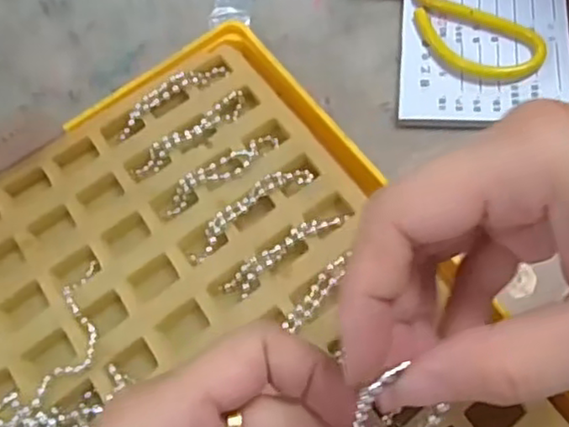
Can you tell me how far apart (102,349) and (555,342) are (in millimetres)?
189

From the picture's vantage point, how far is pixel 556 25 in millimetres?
337

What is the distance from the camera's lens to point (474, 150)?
14.4 cm

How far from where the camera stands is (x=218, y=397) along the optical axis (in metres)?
0.183

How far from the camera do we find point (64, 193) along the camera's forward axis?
31.2 centimetres

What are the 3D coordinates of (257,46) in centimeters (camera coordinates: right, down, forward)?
(-1.2, -8.6, 33.3)

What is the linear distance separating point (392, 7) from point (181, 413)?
0.271 metres

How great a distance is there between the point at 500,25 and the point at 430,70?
0.047 meters

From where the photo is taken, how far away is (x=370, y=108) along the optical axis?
13.59 inches

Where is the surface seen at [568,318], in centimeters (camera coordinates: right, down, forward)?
(6.5, 2.4, 14.4)

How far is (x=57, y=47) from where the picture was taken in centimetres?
39.6

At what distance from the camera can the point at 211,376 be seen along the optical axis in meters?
0.182

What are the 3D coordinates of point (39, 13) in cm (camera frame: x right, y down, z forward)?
(-14.6, -12.3, 40.9)

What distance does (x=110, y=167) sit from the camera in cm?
31.4

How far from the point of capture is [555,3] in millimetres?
342

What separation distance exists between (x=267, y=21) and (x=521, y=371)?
0.281m
